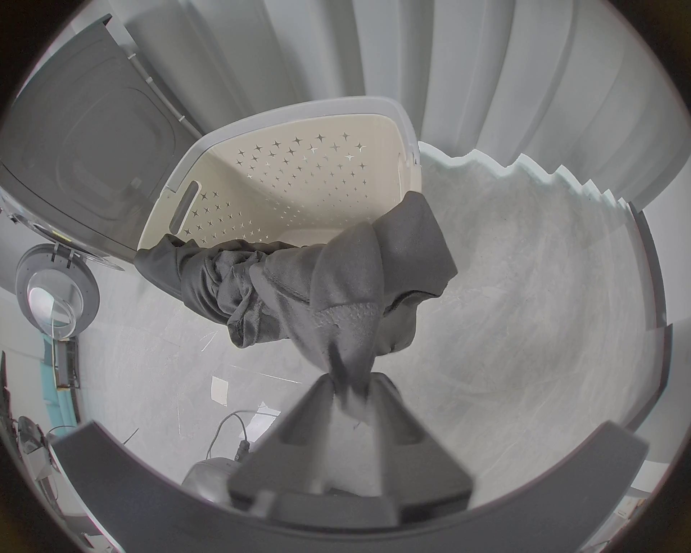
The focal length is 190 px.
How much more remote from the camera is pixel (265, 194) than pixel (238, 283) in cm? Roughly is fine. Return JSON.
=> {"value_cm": 25}
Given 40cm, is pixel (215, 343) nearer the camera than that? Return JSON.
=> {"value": false}
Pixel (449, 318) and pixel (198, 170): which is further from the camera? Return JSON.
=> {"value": "pixel (449, 318)"}
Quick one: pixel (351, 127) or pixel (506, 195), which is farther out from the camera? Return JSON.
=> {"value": "pixel (506, 195)"}
